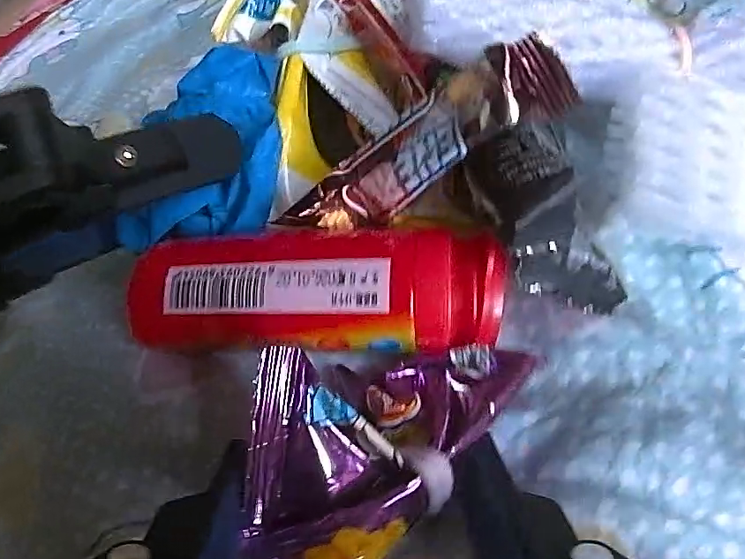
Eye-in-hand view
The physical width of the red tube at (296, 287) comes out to 26 mm.
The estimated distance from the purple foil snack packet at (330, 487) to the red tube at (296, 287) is 44 mm.
